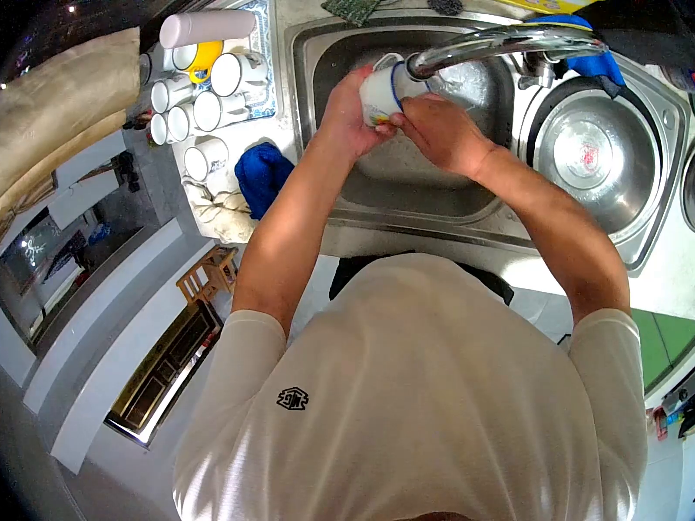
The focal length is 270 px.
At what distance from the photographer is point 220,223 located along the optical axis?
23.36 inches

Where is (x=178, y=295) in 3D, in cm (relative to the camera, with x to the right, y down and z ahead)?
(-130.2, 25.5, 173.4)

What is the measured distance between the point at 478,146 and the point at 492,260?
261 mm

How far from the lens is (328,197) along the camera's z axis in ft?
1.072

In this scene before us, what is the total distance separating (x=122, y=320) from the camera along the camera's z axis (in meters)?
1.699

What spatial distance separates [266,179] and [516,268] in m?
0.517

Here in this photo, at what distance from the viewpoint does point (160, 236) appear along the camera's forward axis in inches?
77.63

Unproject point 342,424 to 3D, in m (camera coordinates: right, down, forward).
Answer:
(-0.005, 0.118, 0.167)

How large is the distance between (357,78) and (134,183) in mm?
2806

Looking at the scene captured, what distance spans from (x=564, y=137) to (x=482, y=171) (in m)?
0.284

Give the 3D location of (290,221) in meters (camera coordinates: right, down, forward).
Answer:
(-0.066, -0.044, 0.301)

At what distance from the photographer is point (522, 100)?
28.9 cm

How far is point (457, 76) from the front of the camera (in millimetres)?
417

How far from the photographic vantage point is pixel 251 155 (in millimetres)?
470

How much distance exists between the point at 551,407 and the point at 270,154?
1.820ft

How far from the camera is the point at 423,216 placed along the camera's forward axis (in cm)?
48.4

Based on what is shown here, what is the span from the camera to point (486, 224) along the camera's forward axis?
1.407ft
